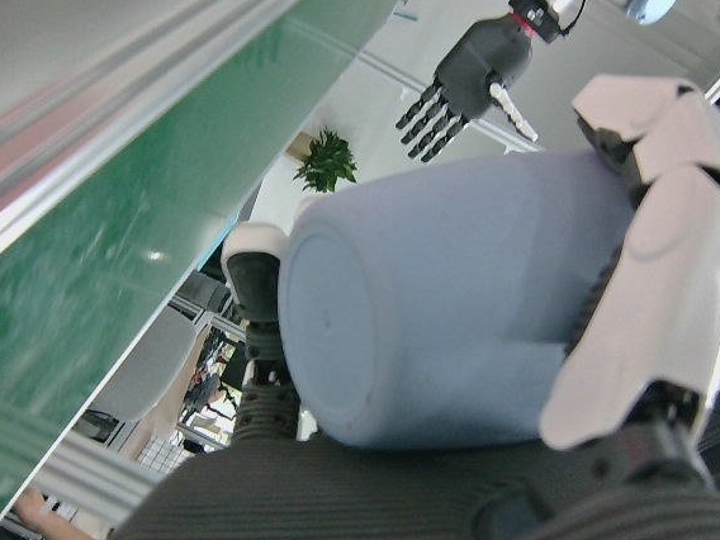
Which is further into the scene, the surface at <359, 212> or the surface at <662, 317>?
The surface at <359, 212>

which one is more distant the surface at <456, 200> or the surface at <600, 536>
The surface at <456, 200>

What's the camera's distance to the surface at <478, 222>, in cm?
9.8 centimetres

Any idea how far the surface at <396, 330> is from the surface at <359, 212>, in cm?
2.1 centimetres

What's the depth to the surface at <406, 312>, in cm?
9.2 centimetres

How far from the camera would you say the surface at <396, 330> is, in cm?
9.2 centimetres

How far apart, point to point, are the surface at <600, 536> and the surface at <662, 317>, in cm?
2.7 centimetres

